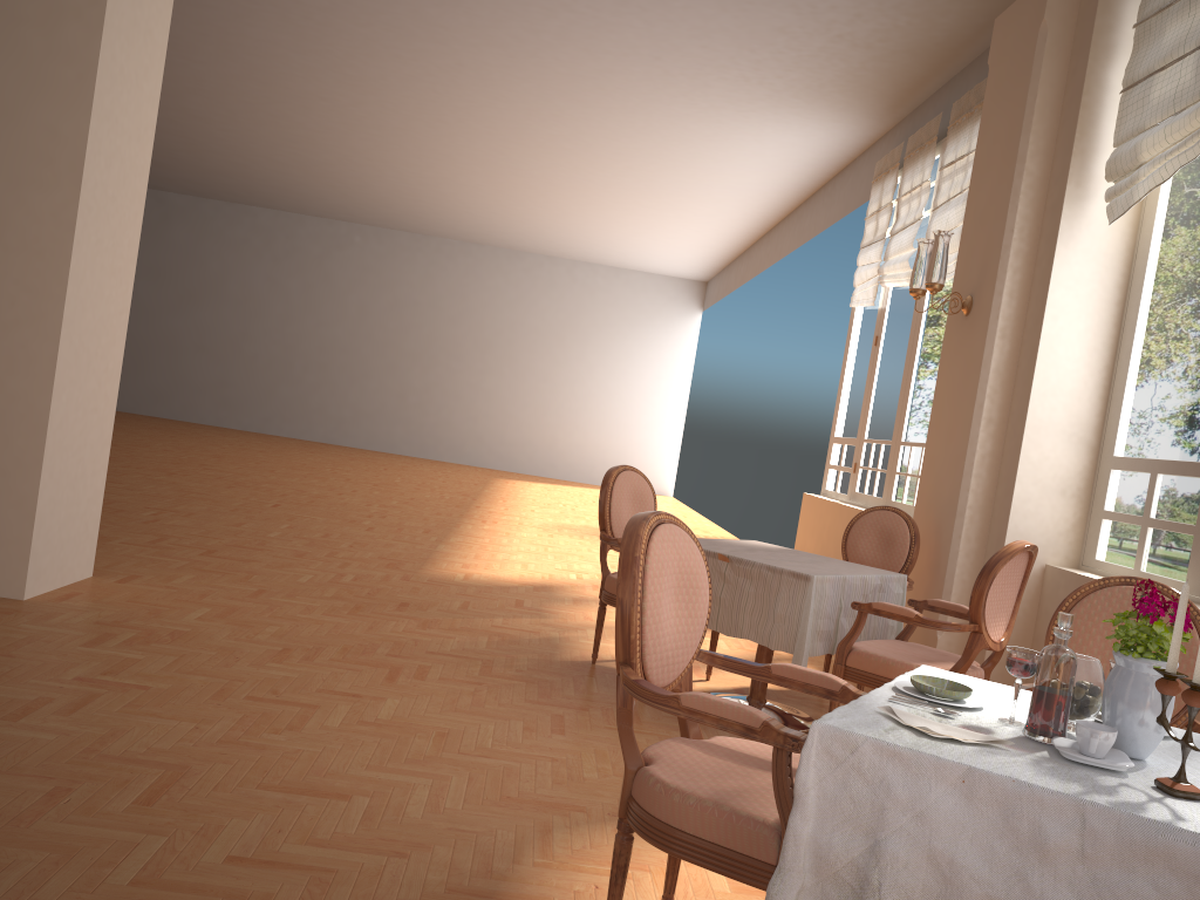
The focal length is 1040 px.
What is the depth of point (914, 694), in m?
2.019
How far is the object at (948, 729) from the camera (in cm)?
173.5
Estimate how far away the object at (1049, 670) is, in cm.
180.1
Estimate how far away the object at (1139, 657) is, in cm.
178.1
